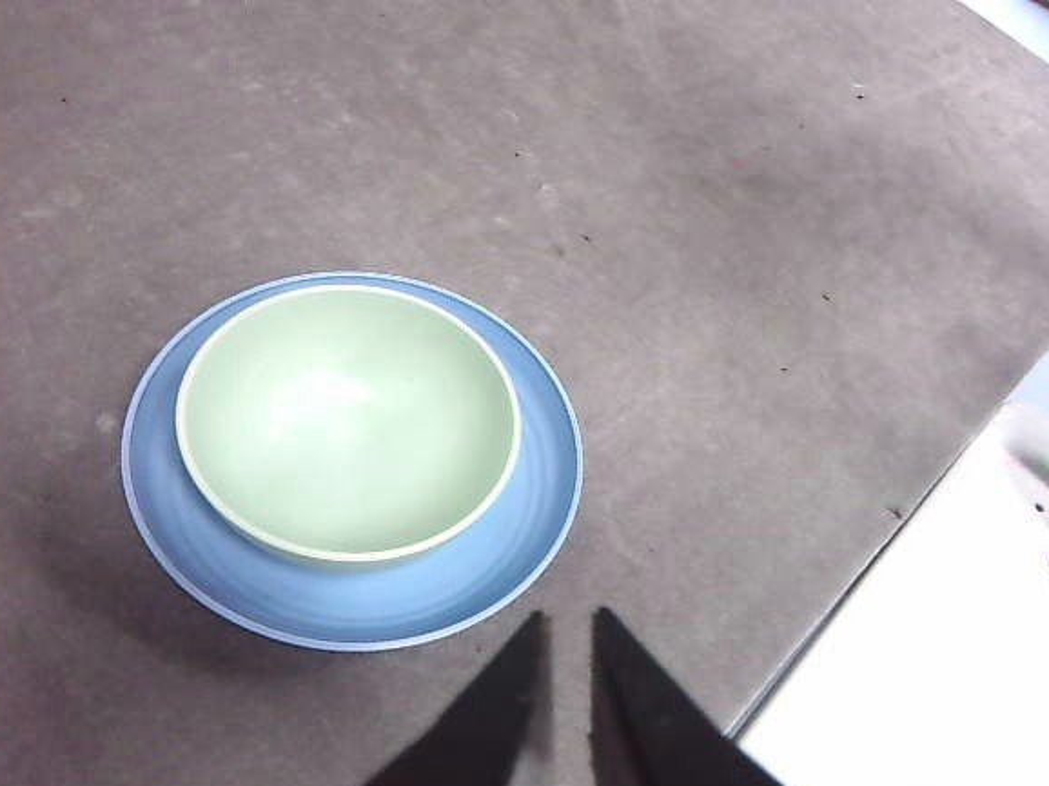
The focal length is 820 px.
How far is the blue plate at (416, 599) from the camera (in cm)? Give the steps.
Real size ≈ 20.2 cm
Edge pixels: (122, 461), (581, 461)
Size in pixels = 581 − 122 = 459 px
Distance = focal length × real size / size in pixels = 820 × 20.2 / 459 = 36.1 cm
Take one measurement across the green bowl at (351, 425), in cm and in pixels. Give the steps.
Real size ≈ 14.4 cm
Edge pixels: (176, 423), (519, 423)
Size in pixels = 519 − 176 = 343 px
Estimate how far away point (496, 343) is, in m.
0.440
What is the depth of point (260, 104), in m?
0.511
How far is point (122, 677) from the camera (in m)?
0.320
